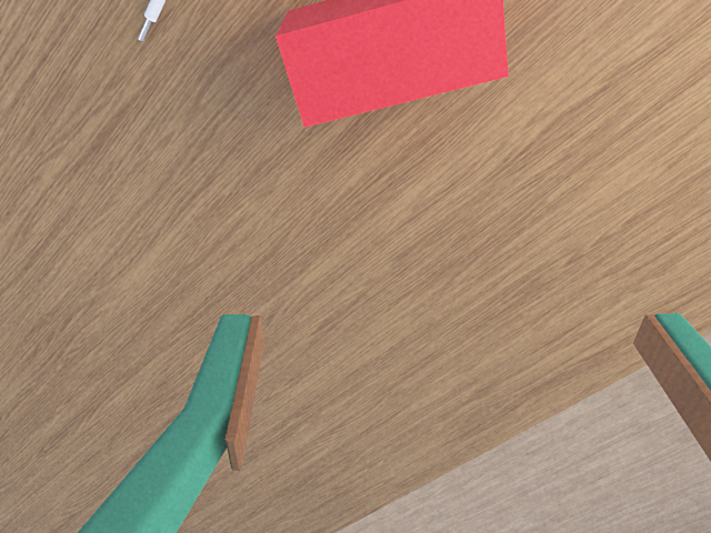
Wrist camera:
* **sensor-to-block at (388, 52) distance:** 314 mm
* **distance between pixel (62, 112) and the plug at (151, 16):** 114 mm
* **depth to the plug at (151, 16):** 368 mm
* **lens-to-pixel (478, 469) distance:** 2075 mm
